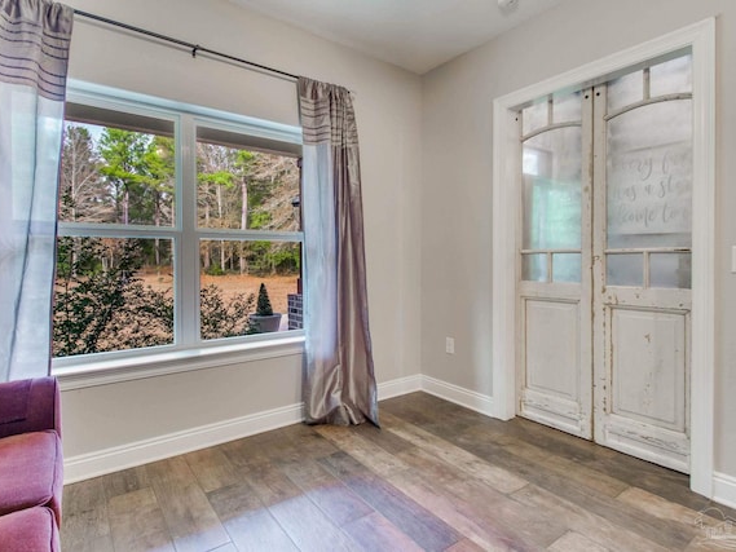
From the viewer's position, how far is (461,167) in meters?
3.03

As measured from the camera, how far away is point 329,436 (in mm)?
2496

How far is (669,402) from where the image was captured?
216 centimetres

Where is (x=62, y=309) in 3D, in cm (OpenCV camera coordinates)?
(-160, 18, 203)

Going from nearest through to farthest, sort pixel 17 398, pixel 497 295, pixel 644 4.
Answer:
pixel 17 398 → pixel 644 4 → pixel 497 295

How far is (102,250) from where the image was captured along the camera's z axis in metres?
2.13

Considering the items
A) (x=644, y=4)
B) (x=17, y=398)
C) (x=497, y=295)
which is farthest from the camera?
(x=497, y=295)

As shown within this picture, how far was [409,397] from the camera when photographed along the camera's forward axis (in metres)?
3.21

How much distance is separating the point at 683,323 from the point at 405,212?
1.92m

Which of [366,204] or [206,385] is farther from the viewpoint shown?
[366,204]

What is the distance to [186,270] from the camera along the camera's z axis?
2352mm

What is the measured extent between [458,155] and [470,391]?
178 centimetres

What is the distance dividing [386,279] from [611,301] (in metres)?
1.50

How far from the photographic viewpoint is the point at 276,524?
65.4 inches

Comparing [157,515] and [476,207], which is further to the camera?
[476,207]

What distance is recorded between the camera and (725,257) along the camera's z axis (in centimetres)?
186

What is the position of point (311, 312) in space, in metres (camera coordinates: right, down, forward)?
(-0.38, 0.24, 2.62)

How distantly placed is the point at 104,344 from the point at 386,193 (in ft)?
7.03

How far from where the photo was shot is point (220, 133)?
2.51 metres

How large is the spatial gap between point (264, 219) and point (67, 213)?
43.0 inches

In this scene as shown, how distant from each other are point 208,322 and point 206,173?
0.93 meters

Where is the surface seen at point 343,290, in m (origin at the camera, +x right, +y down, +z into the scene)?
(-0.17, 0.10, 2.74)

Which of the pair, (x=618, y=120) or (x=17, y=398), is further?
(x=618, y=120)
